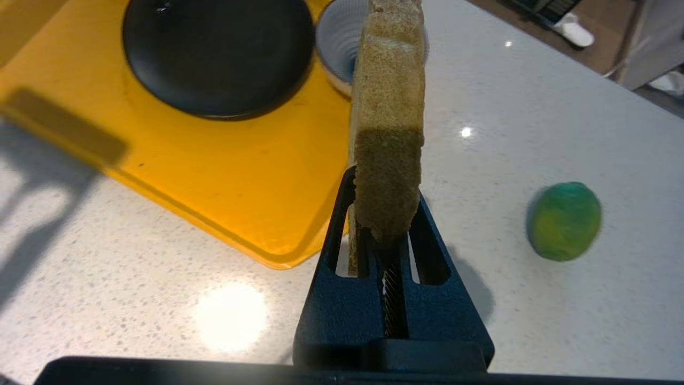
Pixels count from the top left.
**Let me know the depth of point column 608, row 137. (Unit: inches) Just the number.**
16.6

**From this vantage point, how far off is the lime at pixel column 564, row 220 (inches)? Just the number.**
13.1

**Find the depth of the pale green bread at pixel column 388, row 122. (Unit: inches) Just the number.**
3.1

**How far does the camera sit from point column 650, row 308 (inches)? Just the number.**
15.2

